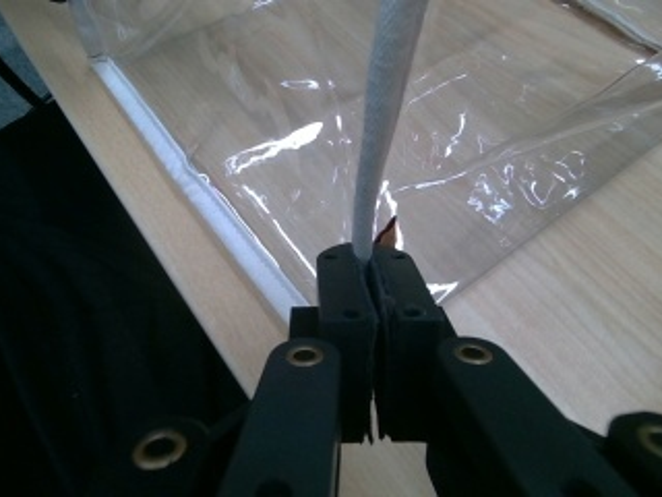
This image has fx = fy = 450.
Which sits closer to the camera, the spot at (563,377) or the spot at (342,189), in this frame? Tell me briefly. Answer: The spot at (563,377) is closer to the camera.
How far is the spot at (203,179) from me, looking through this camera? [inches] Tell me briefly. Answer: Around 7.6 inches.
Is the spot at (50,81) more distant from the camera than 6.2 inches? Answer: yes
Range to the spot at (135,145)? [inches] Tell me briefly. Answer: 7.9 inches.
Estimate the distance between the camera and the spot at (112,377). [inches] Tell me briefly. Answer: Roughly 6.7 inches.
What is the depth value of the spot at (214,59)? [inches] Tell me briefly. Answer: I'd say 9.1 inches.
